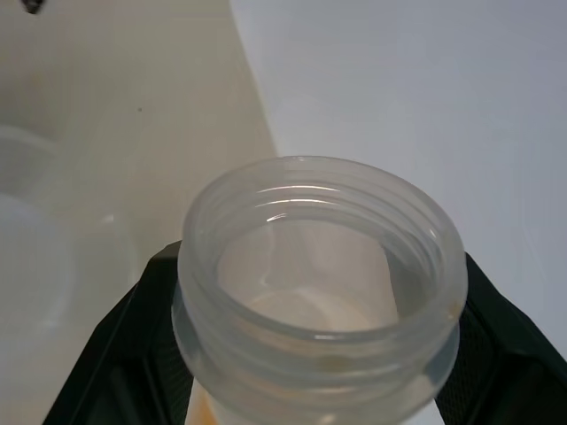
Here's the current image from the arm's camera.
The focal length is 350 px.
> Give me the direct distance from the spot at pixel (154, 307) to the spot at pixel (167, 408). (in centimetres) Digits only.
1.9
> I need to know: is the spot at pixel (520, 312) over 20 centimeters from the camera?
Nope.
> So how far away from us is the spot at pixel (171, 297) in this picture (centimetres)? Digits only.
6.7
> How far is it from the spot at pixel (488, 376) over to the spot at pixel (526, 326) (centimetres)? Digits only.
1.2
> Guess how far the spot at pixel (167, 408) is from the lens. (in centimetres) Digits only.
6.4
